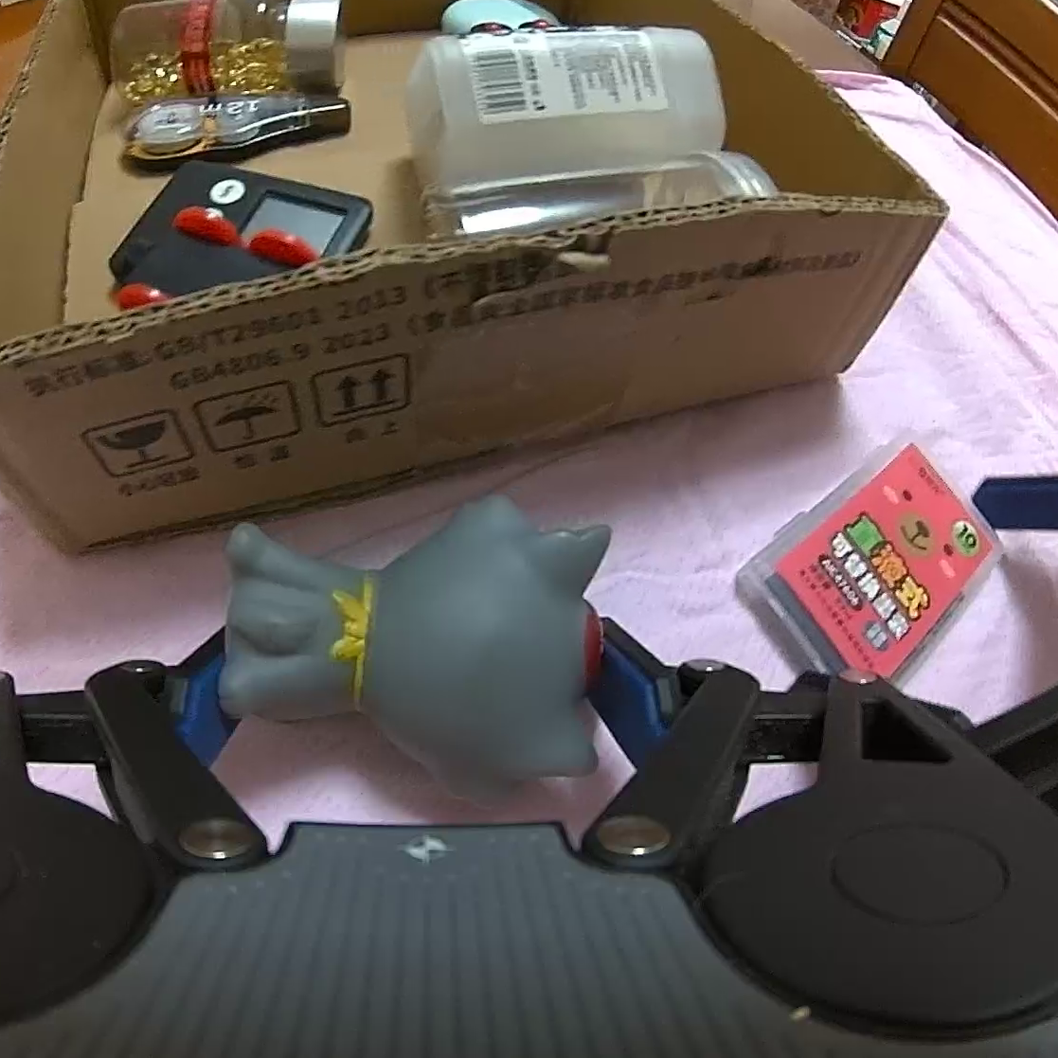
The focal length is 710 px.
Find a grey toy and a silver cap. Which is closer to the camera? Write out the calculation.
Grey toy: pixel (467, 649), depth ≈ 11.9 cm
Silver cap: pixel (314, 38), depth ≈ 23.3 cm
Depths: 11.9 < 23.3
Answer: grey toy
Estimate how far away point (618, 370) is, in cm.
16.6
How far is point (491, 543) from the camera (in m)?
0.131
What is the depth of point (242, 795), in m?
0.143
